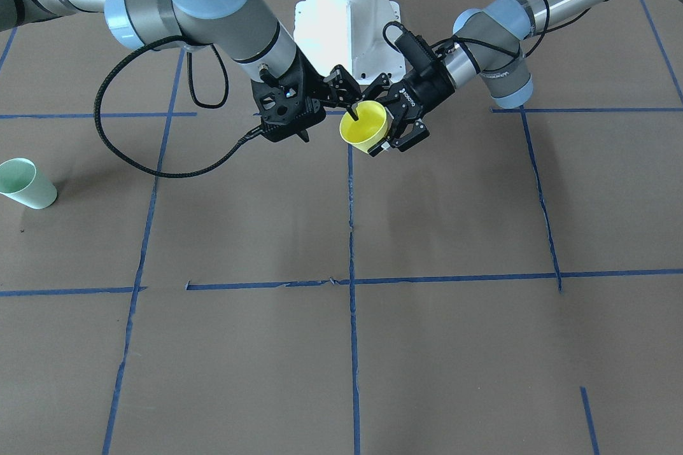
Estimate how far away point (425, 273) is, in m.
0.846
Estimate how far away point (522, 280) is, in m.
0.849
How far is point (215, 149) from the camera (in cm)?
93.7
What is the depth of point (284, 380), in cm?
75.7
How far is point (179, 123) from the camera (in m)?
0.963
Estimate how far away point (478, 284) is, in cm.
84.3
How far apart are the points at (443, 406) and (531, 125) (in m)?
0.646
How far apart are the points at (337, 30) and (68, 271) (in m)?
0.726
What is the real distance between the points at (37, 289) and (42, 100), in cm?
44.3
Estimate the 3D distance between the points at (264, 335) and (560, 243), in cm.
60.1
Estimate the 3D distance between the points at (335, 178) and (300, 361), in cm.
37.5
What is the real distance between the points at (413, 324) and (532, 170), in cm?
43.3
